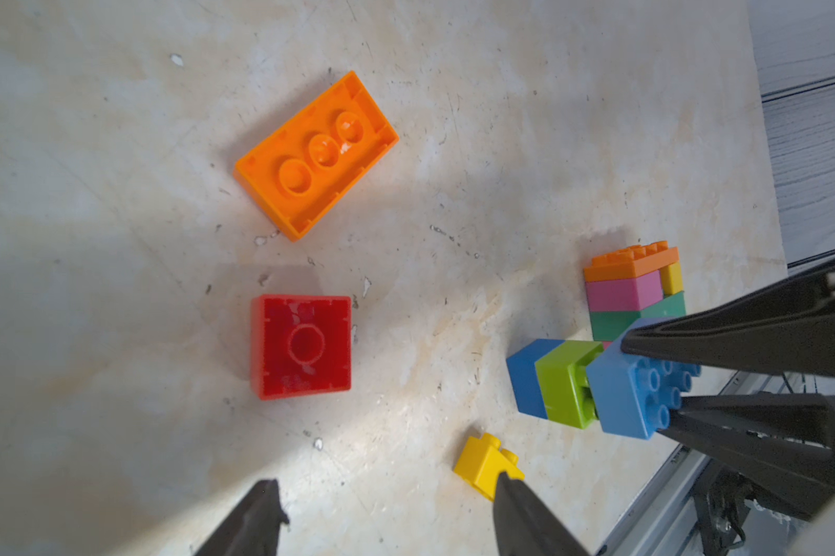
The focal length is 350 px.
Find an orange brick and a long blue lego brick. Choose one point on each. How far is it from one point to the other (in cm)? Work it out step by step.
Orange brick: at (310, 161), depth ≈ 13.2 cm
Long blue lego brick: at (638, 386), depth ≈ 15.0 cm
Gap across the image ≈ 16.0 cm
Depth gap = 15.0 − 13.2 = 1.8 cm
Distance = √(gap across the image² + depth gap²) = √(16.0² + 1.8²) = 16.1 cm
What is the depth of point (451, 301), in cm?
17.8
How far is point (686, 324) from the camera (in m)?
0.151
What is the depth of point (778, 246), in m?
0.456
